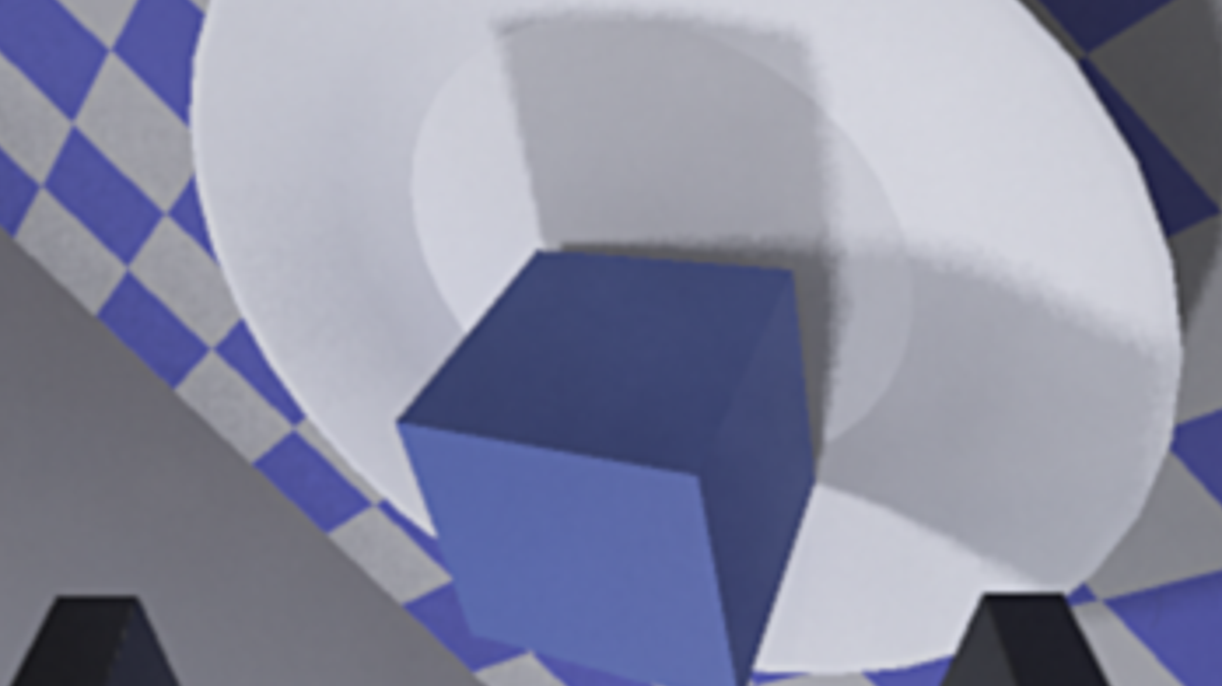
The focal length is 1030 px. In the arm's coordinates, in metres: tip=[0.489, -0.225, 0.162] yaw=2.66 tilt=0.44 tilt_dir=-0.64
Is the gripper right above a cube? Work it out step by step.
Cube: at (621, 463)
Spot straight below the gripper: (792, 196)
Error right in the image ≈ -0.008 m
Error up in the image ≈ -0.017 m
Image right, in the arm's axes = (cos(yaw), sin(yaw)) = (cos(2.66), sin(2.66)) = (-0.886, 0.463)
Image up, in the arm's axes = (-sin(yaw), cos(yaw)) = (-0.463, -0.886)
Move = error right * image right + error up * image up = -0.008 * (-0.886, 0.463) + (-0.017) * (-0.463, -0.886) = (0.015, 0.011) m
Goal = tip + move = (0.489, -0.225) + (0.015, 0.011) = (0.504, -0.214) m
Distance to move = sqrt(0.015^2 + 0.011^2) = 0.019 m
Lined up (within 0.02 m)? 0.019 < 0.02, so yes
